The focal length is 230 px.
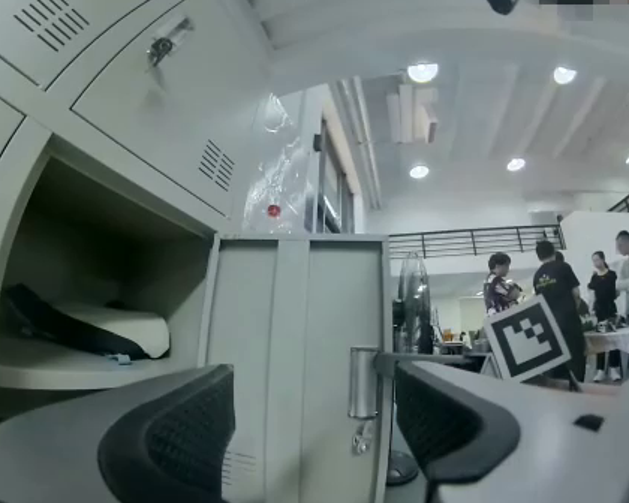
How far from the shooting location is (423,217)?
19.152ft

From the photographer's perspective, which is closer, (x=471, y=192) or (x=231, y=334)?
(x=231, y=334)

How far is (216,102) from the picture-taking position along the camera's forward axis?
32.0 cm

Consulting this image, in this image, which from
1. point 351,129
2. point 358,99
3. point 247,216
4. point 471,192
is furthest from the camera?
point 471,192

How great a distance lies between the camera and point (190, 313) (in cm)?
35.0

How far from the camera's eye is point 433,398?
0.058m

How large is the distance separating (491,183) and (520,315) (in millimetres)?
6468

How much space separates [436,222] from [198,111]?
6.440 m

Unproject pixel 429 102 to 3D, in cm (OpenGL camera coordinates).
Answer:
(219.0, 291.7, -366.2)

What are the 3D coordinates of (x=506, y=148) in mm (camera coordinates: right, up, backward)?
(4207, 2317, -3830)

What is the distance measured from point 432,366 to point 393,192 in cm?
654.8

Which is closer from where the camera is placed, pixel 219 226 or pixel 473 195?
pixel 219 226

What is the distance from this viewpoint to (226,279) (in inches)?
11.85

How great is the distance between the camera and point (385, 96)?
12.335 feet

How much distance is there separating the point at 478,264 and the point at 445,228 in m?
1.328

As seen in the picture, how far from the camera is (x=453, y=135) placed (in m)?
4.081

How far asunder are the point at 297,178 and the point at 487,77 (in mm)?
4656

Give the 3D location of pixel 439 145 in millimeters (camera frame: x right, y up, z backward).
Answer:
(2769, 2389, -4418)

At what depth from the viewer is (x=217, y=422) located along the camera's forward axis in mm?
65

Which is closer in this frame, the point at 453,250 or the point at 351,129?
the point at 351,129

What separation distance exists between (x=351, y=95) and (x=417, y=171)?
103.90 inches

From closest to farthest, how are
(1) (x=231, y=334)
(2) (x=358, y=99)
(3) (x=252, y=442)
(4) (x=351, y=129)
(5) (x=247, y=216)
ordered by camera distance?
(3) (x=252, y=442) → (1) (x=231, y=334) → (5) (x=247, y=216) → (2) (x=358, y=99) → (4) (x=351, y=129)

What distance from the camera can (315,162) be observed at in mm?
2266
